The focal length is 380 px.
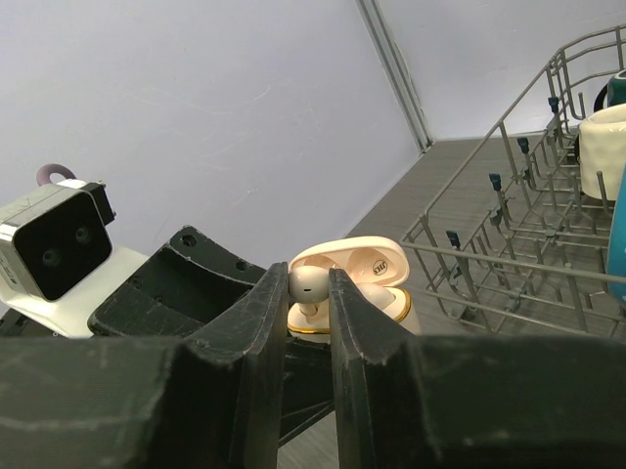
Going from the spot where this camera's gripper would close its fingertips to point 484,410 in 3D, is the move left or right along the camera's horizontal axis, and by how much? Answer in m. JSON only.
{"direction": "right", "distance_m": 0.016}

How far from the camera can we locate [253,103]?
26.45 inches

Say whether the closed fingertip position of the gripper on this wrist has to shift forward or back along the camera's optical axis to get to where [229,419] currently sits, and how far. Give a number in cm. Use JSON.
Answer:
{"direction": "back", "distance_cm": 10.0}

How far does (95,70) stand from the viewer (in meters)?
0.530

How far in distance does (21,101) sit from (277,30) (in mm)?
411

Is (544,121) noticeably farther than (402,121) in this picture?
No

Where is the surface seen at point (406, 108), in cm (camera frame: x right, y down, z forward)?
(21.0, -28.6, 87.3)

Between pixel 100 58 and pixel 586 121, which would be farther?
pixel 100 58

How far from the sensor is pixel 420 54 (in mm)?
783

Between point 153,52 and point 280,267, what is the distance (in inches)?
21.99

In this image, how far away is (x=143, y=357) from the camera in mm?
32

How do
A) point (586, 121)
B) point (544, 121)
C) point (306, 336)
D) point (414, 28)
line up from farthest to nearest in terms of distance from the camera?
point (414, 28) > point (544, 121) > point (586, 121) > point (306, 336)

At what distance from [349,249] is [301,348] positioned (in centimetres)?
4.5

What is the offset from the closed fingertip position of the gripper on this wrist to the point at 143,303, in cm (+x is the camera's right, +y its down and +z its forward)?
(-7.3, 1.3, 1.9)

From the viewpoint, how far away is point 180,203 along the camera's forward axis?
24.64 inches

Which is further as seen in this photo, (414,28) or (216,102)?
(414,28)

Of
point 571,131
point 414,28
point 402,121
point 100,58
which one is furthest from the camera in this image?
point 402,121

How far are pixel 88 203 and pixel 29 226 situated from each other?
0.030 metres

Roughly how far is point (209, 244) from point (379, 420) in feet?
0.585

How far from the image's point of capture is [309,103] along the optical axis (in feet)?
2.413

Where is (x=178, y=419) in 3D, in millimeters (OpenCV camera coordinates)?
(-11, 16, 32)

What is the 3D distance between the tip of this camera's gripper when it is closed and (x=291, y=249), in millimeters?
615

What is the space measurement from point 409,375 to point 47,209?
0.185 m

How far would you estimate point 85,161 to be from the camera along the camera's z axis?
54.1 cm

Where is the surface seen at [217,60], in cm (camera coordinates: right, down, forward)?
(-15.9, -28.5, 62.4)

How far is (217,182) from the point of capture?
656 mm

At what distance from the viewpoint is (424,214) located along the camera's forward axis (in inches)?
15.06
